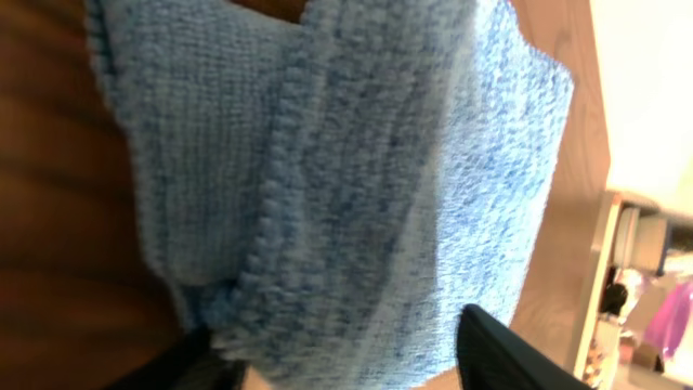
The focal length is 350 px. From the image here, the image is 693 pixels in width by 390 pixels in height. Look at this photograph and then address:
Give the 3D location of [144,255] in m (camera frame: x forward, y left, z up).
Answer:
(0.074, 0.044, -0.013)

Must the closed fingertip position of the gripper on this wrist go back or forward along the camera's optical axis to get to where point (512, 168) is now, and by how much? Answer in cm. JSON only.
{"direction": "forward", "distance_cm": 2.4}

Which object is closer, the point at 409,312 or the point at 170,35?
the point at 170,35

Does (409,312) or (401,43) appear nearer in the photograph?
(401,43)

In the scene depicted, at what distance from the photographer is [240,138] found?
0.236 ft

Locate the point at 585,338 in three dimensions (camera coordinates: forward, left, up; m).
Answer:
(0.902, -0.612, -0.370)

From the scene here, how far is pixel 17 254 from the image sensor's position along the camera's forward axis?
60mm

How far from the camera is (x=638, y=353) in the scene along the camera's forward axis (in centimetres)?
131.3

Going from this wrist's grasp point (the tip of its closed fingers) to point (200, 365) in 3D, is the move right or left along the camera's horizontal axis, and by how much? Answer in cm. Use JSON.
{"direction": "left", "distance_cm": 2.8}

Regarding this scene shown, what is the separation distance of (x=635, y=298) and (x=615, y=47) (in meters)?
0.851

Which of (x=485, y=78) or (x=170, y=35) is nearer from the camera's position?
(x=170, y=35)

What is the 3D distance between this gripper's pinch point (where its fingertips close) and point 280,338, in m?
0.021

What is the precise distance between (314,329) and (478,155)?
0.069 metres

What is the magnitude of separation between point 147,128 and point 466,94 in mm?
79

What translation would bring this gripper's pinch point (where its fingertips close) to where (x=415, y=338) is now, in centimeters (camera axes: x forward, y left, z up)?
(1.0, -2.1, -0.9)

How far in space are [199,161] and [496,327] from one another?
7.2 centimetres

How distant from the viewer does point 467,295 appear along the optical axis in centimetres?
12.0

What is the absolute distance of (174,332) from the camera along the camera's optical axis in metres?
0.084

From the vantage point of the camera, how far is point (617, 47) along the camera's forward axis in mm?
424

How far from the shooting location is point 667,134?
59.0cm

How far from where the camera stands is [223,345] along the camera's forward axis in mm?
76

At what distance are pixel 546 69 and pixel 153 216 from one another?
0.128 meters

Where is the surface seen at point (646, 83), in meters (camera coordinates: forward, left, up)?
(0.477, -0.409, 0.153)

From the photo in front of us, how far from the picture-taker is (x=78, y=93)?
0.063 m

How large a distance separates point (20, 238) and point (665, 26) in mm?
556
